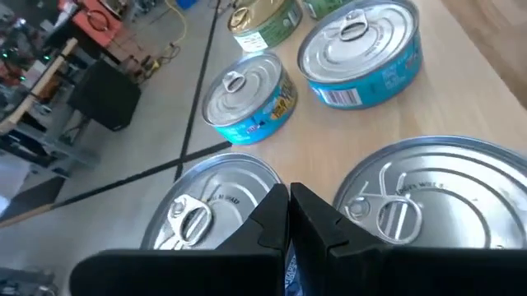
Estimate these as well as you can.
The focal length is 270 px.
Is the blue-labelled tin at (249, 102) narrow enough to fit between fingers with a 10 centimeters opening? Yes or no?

Yes

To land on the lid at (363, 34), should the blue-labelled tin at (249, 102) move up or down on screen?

Up

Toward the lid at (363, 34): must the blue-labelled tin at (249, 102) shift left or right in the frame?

Right

